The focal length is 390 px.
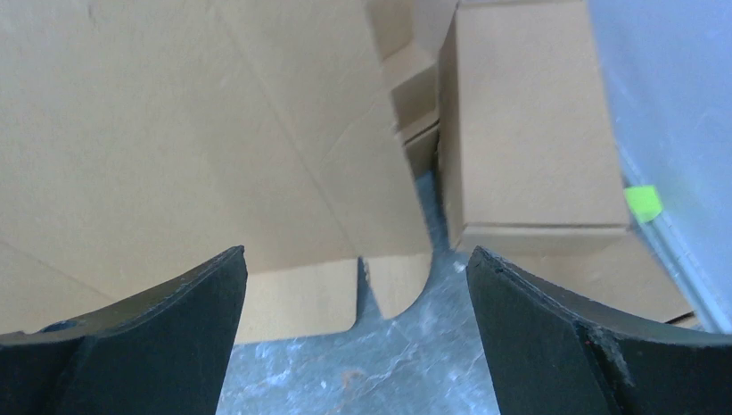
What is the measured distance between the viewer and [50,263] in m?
0.29

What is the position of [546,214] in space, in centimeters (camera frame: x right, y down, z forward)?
(10.3, 0.4, 22.1)

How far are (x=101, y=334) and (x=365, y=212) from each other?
21.7 centimetres

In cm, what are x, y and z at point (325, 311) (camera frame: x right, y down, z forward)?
(-3.4, 8.9, 32.7)

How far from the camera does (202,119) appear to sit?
20.6 cm

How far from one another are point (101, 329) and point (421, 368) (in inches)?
10.33

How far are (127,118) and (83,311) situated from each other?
260 millimetres

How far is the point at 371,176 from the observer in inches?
9.65

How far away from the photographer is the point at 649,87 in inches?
12.77

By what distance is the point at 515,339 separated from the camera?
104 millimetres

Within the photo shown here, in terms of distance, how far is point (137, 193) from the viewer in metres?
0.25

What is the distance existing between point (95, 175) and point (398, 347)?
0.24 metres

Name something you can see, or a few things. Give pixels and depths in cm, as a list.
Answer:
- folded brown box (527,128): 24.3 cm
- paper box (163,128): 20.9 cm

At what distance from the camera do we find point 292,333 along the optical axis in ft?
1.06

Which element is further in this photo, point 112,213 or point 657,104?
point 657,104

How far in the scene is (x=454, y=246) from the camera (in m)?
0.26

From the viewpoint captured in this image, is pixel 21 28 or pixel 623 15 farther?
pixel 623 15

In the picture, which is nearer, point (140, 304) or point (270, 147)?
point (140, 304)
